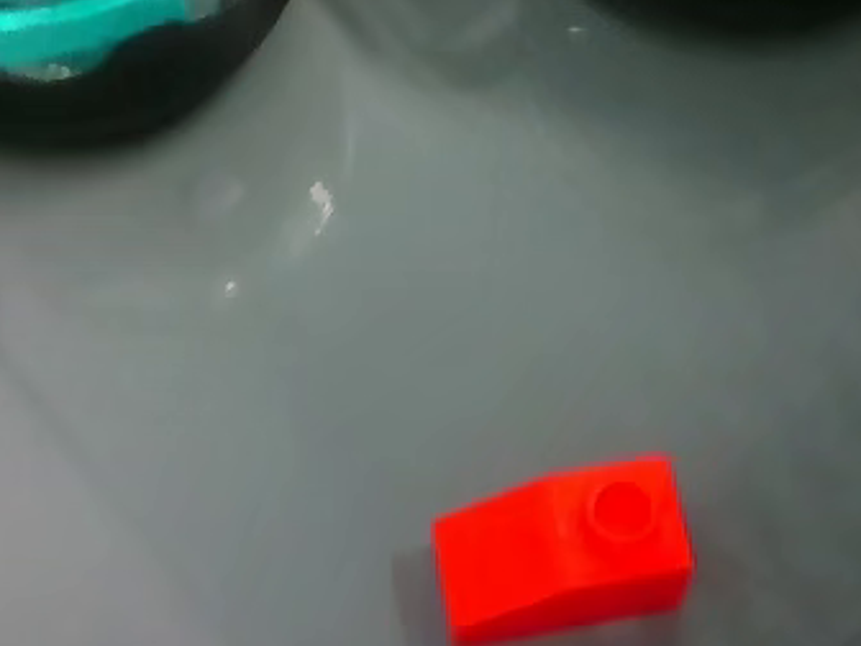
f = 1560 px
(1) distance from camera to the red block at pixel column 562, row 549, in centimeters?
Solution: Approximately 19.3 centimeters.
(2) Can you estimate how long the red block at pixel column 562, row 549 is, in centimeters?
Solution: I'd guess 3.3 centimeters.
